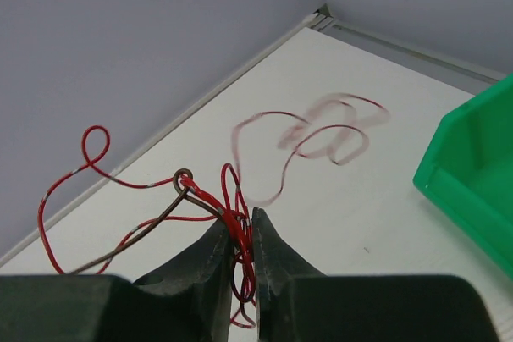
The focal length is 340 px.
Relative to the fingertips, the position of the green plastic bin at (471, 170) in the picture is higher.
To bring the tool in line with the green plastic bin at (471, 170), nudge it right.
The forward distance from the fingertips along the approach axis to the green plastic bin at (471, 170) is 10 centimeters.
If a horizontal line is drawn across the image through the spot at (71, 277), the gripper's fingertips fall above it.
